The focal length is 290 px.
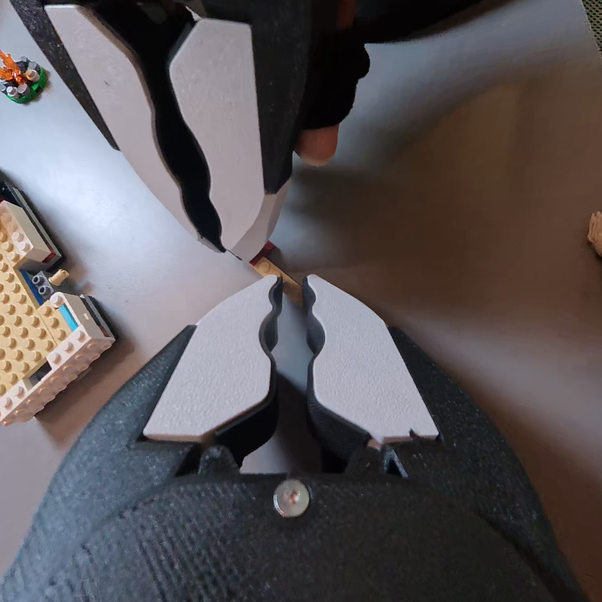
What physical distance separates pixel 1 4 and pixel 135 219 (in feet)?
0.789

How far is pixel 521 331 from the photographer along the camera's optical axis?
0.425 ft

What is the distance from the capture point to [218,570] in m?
0.042

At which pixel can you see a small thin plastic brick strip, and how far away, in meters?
(274, 266), 0.148 meters

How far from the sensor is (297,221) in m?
0.155

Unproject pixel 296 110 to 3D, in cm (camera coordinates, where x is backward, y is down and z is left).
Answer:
(-6.9, -4.5, 0.1)

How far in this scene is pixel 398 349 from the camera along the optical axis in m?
0.088

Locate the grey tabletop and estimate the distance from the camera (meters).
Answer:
[435, 214], 0.144 meters

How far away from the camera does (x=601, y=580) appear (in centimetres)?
11.0

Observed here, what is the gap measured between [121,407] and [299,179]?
136 millimetres

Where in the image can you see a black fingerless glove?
[326,102]

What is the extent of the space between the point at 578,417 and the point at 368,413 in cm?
11.1

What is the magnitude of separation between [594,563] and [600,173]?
0.160m

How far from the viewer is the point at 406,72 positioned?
0.160m

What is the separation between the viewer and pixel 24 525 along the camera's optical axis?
147 mm

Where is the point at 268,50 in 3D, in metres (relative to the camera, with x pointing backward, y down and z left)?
(-0.062, -0.054, 0.007)

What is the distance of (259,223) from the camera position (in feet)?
0.352

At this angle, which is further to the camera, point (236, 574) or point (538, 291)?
point (538, 291)

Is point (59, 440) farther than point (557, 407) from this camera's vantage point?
Yes

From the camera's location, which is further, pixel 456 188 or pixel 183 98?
pixel 456 188
